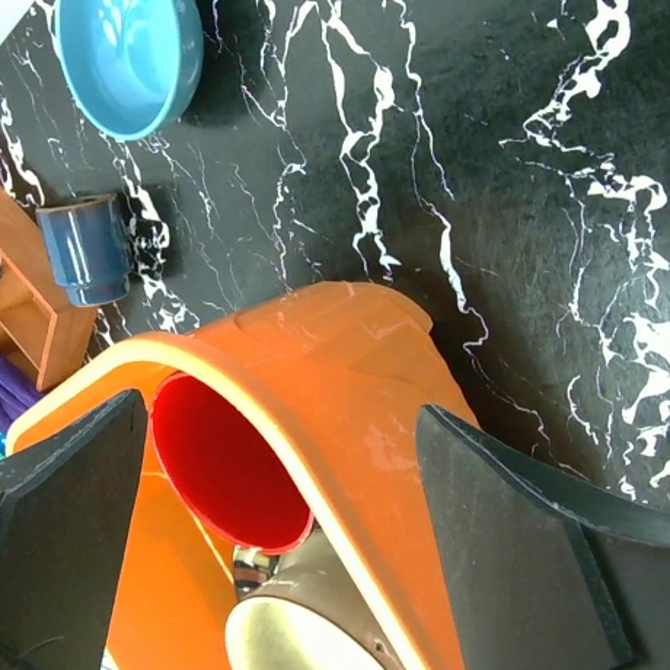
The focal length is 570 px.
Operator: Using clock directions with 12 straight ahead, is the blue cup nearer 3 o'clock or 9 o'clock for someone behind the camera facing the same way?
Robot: 9 o'clock
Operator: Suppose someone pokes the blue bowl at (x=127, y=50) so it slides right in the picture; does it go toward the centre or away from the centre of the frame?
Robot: Toward the centre
